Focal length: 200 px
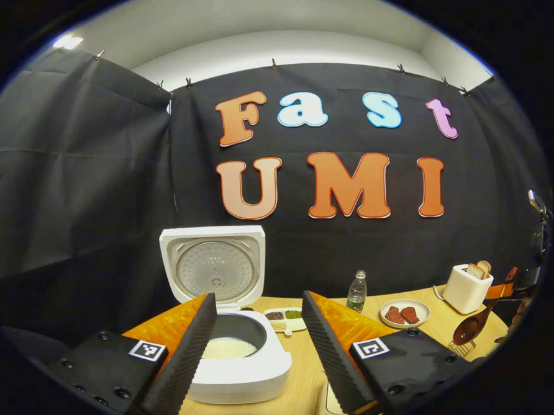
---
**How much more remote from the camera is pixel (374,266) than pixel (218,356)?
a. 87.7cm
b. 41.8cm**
b. 41.8cm

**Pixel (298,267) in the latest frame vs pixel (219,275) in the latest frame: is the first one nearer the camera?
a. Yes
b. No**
b. No

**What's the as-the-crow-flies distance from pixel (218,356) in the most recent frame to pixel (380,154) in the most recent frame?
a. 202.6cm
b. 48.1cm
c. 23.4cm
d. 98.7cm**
d. 98.7cm

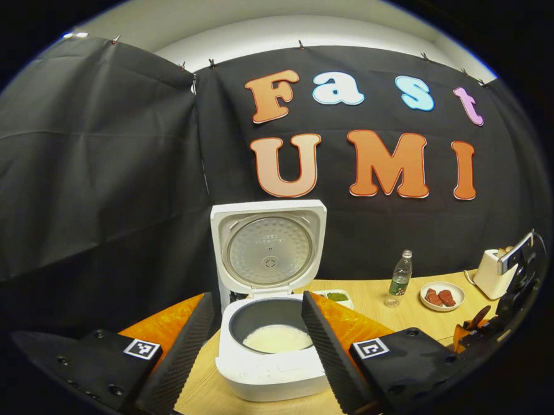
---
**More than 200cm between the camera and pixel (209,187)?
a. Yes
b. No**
b. No

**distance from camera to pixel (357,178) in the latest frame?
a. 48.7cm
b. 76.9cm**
b. 76.9cm

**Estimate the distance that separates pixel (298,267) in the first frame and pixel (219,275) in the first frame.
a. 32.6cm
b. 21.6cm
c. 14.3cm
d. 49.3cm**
d. 49.3cm

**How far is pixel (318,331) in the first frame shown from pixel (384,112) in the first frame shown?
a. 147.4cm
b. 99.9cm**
b. 99.9cm

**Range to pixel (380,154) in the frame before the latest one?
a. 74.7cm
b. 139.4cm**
a. 74.7cm

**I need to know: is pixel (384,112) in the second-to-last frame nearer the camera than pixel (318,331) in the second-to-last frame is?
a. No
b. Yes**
a. No

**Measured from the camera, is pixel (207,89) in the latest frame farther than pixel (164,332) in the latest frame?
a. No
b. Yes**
b. Yes

